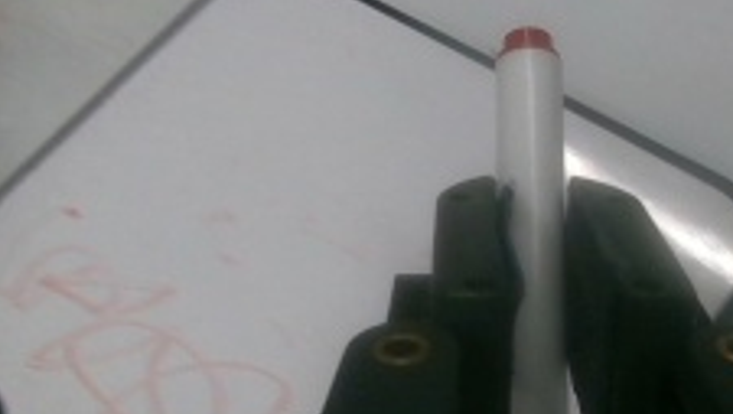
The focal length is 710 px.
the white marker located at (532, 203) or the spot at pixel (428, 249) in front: The white marker located at (532, 203).
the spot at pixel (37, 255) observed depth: 23.0cm.
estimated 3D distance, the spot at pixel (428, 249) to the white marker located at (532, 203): 8.4cm.
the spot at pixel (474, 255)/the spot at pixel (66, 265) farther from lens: The spot at pixel (66, 265).
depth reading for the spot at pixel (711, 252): 15.0cm.
